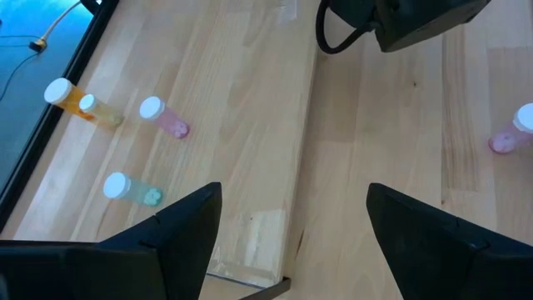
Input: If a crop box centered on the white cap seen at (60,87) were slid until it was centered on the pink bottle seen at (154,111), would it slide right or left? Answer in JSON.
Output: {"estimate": "right"}
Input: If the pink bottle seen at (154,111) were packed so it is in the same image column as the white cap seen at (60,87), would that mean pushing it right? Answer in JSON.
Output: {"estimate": "no"}
